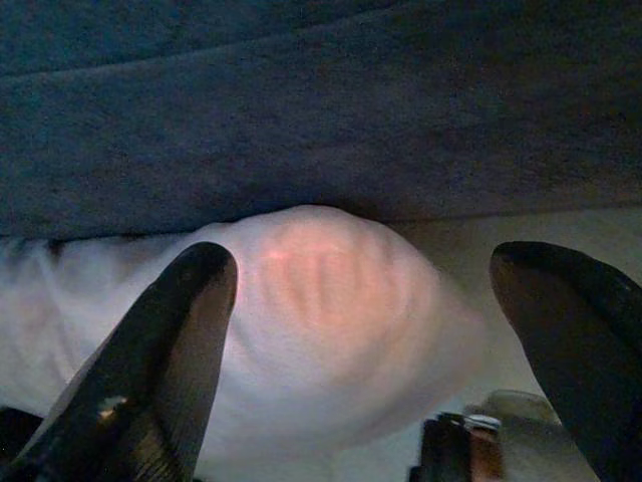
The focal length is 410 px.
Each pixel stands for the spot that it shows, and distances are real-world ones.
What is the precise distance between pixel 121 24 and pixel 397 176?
0.374 feet

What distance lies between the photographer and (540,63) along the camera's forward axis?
101 millimetres

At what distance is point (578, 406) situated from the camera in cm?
7.3

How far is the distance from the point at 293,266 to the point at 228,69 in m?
0.083

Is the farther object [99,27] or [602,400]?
[99,27]

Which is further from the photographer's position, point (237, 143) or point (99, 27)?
point (237, 143)

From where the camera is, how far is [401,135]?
5.47 inches

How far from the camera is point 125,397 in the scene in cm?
5.5

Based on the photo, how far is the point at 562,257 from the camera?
8.2cm

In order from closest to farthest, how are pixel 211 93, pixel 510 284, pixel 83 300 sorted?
pixel 510 284, pixel 211 93, pixel 83 300

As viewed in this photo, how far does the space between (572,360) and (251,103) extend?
0.102 m

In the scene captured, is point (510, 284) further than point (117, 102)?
No

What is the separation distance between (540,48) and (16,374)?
30.4cm

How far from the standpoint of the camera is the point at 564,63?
101 mm

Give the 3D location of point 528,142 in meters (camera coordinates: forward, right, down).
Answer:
(0.149, 0.077, -0.033)

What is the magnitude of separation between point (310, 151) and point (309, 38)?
58 mm

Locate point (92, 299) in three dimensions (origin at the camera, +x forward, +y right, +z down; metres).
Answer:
(0.213, -0.119, 0.035)

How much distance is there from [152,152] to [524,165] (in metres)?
0.147

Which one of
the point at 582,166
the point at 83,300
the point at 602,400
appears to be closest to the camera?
the point at 602,400

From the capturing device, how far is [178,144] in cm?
14.3

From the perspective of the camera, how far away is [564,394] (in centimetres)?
7.7

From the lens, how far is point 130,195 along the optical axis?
18.5 cm

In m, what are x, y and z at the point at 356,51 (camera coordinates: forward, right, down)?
(0.097, 0.009, -0.043)
